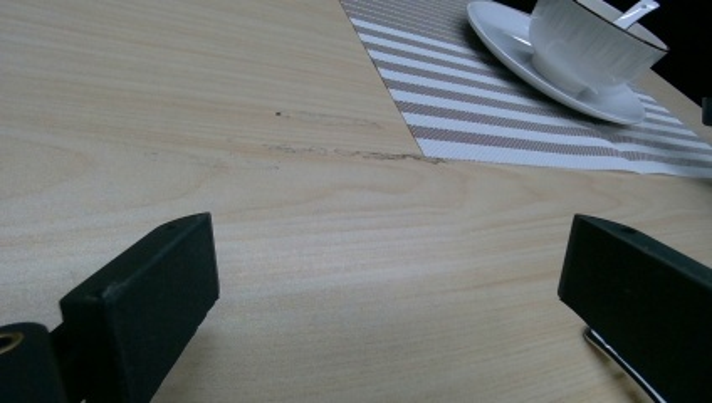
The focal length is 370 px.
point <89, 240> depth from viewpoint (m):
0.107
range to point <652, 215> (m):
0.253
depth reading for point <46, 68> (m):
0.141
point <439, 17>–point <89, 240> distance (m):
0.352
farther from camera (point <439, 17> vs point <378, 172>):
point <439, 17>
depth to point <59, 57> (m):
0.147
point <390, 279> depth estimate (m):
0.137
